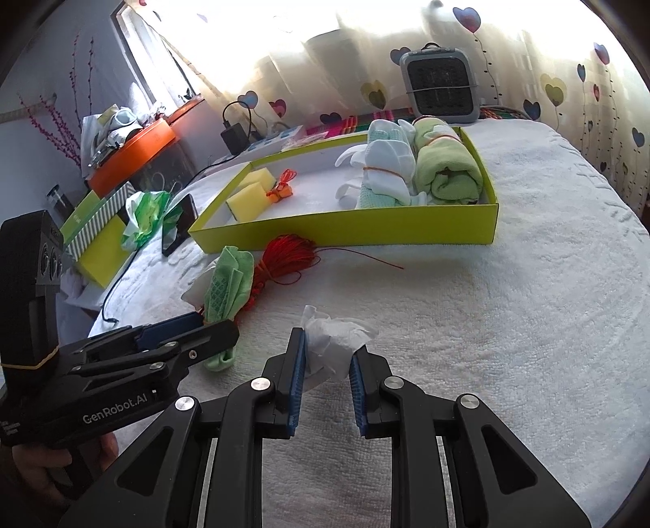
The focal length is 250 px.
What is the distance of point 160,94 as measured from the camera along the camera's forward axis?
490mm

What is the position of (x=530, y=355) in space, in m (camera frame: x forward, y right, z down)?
(0.090, 0.107, 0.043)

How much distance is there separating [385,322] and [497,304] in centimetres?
6.8

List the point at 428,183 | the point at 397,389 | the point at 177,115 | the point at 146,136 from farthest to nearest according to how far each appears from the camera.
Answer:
the point at 177,115 → the point at 146,136 → the point at 428,183 → the point at 397,389

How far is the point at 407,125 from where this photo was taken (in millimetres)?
199

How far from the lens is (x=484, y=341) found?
0.108 metres

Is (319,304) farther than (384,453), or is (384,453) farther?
(319,304)

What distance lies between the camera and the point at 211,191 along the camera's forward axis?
0.410 meters

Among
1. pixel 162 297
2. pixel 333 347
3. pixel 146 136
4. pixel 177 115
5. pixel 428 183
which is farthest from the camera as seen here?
pixel 177 115

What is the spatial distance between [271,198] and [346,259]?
0.423ft

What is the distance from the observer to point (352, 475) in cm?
8.8

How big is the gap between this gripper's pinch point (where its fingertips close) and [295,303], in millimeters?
50

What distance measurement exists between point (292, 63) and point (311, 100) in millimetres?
99

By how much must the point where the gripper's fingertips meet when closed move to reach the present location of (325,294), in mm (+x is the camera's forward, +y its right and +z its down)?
(39, 1, -22)

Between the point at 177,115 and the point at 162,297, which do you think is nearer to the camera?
the point at 162,297

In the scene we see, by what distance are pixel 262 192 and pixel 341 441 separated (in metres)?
0.240

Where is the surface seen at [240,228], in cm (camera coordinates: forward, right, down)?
(20.1, -7.0, -3.8)

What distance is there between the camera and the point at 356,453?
9.5 centimetres

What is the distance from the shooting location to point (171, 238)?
1.049 ft

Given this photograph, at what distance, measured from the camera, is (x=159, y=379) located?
8.1 cm

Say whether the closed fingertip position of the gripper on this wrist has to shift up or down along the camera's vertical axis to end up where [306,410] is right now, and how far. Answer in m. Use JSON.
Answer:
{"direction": "down", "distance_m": 0.037}

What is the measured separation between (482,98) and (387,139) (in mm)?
457

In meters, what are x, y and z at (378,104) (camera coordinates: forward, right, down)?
(0.440, 0.119, -0.360)

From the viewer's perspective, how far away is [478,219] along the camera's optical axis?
0.427ft

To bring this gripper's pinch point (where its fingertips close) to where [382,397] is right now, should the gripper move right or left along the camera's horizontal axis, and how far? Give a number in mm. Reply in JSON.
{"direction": "right", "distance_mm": 18}

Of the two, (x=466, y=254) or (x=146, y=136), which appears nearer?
(x=466, y=254)

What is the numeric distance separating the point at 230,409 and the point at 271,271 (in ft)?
0.412
